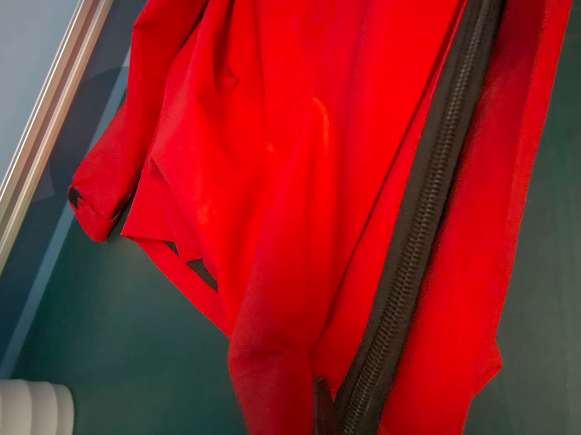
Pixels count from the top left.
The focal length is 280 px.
The picture puts the surface at 99,155 at a depth of 35 cm.
The z-distance from the camera to the surface at 41,107 is 39 cm.
Relative to the camera, the surface at 571,245 sits at a depth of 13 cm.
